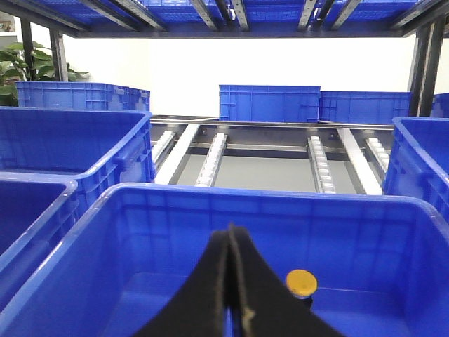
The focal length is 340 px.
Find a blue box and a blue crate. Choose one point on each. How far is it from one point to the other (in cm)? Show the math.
Blue box: at (344, 107), depth ≈ 176.2 cm
Blue crate: at (243, 103), depth ≈ 147.9 cm
Gap in the image plane ≈ 52.7 cm
Depth gap = 176.2 - 147.9 = 28.3 cm
Total distance = √(gap in the image plane² + depth gap²) = √(52.7² + 28.3²) = 59.8 cm
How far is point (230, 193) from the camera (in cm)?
47.3
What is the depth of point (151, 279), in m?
0.542
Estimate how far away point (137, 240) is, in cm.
52.7
